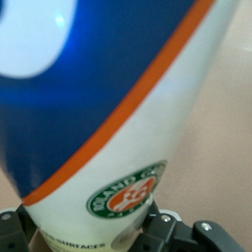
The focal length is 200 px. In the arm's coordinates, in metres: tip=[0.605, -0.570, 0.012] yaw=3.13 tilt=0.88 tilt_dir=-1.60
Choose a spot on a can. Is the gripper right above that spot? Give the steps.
Can: pixel (109, 131)
Spot straight below the gripper: (92, 210)
Gap right in the image: about 0.009 m
Gap up in the image: about -0.029 m, ignoring height (the point only appears above the landing spot because of the viewpoint)
Image right, in the arm's axes = (cos(yaw), sin(yaw)) = (cos(3.13), sin(3.13)) = (-1.000, 0.012)
Image up, in the arm's axes = (-sin(yaw), cos(yaw)) = (-0.012, -1.000)
Move = gap right * image right + gap up * image up = 0.009 * (-1.000, 0.012) + (-0.029) * (-0.012, -1.000) = (-0.009, 0.029) m
Goal = tip + move = (0.605, -0.570) + (-0.009, 0.029) = (0.596, -0.541) m
Distance to move = sqrt((-0.009)^2 + 0.029^2) = 0.030 m
Lined up (within 0.02 m)? 0.030 >= 0.02, so no
